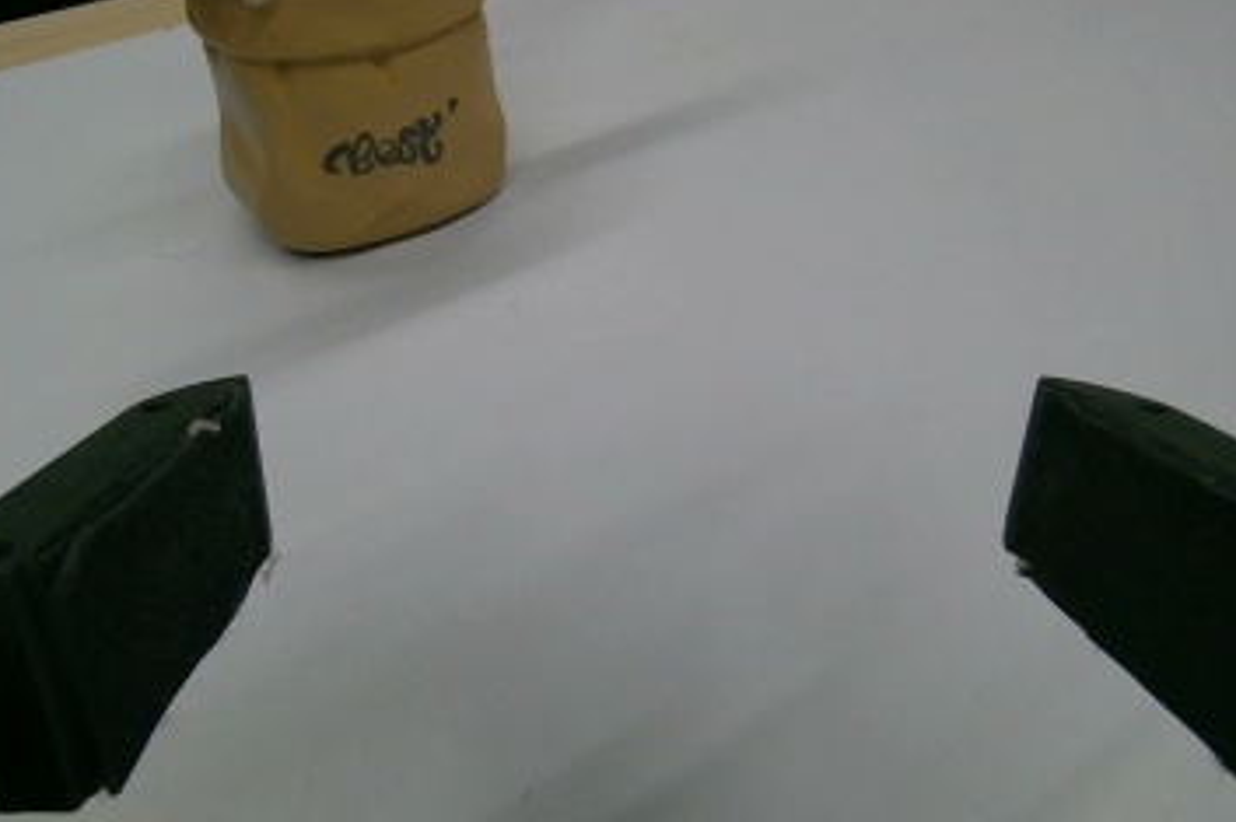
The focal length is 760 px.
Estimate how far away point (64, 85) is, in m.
0.294
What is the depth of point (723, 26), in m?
0.306
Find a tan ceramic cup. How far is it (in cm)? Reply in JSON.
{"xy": [351, 61], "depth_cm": 18.3}
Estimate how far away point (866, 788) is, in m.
0.132
